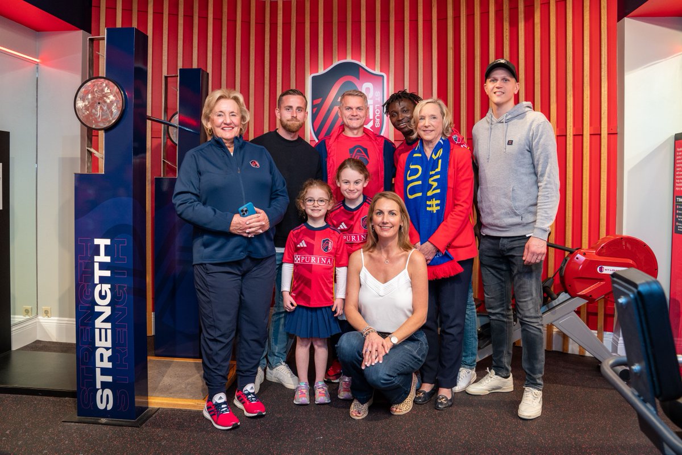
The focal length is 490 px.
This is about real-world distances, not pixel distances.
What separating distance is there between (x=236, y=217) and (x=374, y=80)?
2.62 meters

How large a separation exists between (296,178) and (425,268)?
3.68 ft

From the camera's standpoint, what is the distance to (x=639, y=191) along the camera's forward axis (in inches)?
153

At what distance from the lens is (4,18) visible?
402 centimetres

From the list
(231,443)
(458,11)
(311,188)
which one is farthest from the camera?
(458,11)

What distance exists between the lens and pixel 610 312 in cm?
418

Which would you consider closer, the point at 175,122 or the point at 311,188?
the point at 311,188

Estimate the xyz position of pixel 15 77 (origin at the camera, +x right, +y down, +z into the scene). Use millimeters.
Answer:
(-2775, -1277, 4176)

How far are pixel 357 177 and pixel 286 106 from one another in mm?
750

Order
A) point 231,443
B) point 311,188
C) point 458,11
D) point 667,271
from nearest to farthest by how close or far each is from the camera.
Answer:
point 231,443, point 311,188, point 667,271, point 458,11

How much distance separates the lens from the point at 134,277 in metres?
2.75

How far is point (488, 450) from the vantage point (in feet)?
8.23

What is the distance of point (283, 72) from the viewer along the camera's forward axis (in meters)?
4.84

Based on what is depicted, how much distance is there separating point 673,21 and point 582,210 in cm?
158

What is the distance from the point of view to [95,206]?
274cm

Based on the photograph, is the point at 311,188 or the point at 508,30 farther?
the point at 508,30

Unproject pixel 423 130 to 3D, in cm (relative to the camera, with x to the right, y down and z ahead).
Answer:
(49, -58, 295)

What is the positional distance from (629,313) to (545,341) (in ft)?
10.5

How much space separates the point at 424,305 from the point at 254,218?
109 centimetres

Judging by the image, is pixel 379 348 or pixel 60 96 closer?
pixel 379 348

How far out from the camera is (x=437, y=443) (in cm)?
257

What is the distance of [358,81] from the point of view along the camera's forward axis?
4.75 m

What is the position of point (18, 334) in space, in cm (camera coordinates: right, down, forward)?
(-280, 92, 425)
